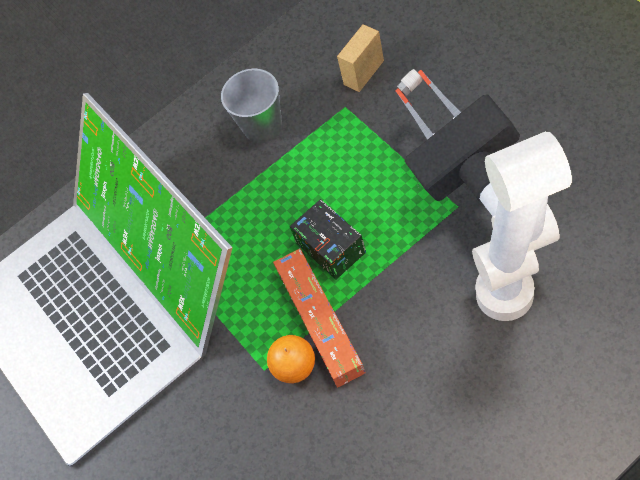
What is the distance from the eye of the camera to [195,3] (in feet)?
8.65

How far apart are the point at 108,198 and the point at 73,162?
3.706 feet

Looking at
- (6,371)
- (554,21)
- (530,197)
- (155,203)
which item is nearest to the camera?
(530,197)

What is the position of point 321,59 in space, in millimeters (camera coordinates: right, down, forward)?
(2, -297, 1545)

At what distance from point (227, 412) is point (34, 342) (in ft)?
1.04

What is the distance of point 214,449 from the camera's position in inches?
49.89

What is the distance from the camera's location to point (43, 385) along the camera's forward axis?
134.1 cm

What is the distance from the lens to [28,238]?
1.48 metres

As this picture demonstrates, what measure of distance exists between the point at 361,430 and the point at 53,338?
1.562 ft

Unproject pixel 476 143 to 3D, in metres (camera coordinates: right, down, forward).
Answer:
(0.204, -0.126, 1.226)

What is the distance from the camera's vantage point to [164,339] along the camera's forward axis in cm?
134.2

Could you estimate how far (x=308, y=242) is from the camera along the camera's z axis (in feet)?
4.35

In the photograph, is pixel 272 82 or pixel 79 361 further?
pixel 272 82

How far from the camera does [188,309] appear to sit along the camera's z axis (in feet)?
4.28

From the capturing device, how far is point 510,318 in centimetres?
127.1

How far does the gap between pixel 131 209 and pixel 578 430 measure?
67.8 centimetres

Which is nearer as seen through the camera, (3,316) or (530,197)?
(530,197)

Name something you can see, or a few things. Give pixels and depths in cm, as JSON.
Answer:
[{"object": "laptop", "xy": [108, 294], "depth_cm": 139.1}, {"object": "cup", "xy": [253, 99], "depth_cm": 149.0}]
